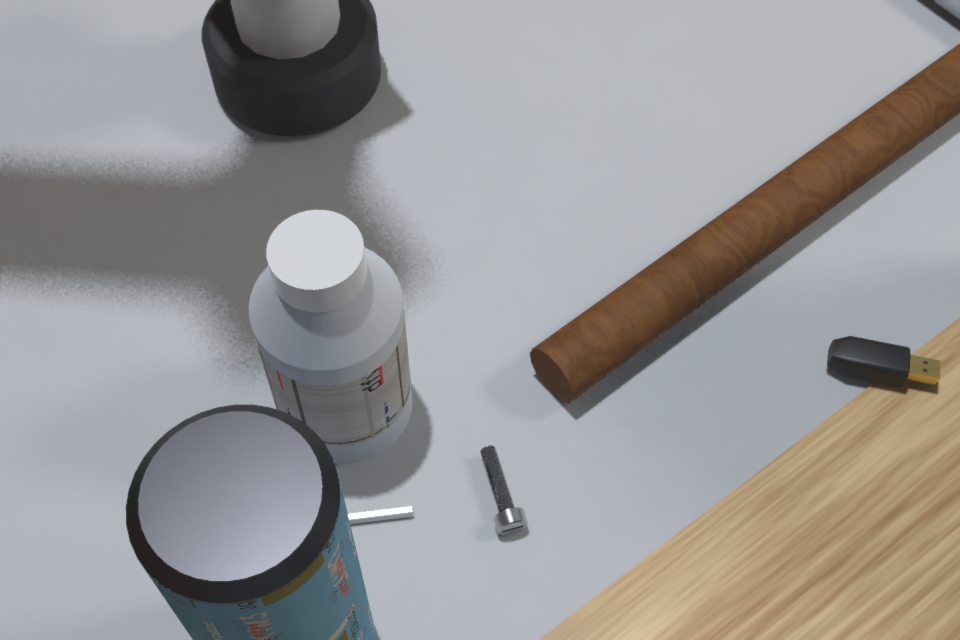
Query: Find the depth of the plug at (880, 362). (in millimeters) Just the number.
Result: 453
Query: What distance is the can at (248, 529) from the camera at, in millimeters? Just the number.
Result: 290
Query: Relative to the camera, is the bolt at (507, 511) nearer than the spot at (308, 47)? (Y/N)
Result: Y
Query: Quick one: depth of the spot at (343, 305), in millimeters? Just the number.
Result: 375
Query: Determine whether the spot at (202, 537) is positioned at a distance of less than 720 mm from the camera. (Y/N)
Result: Y
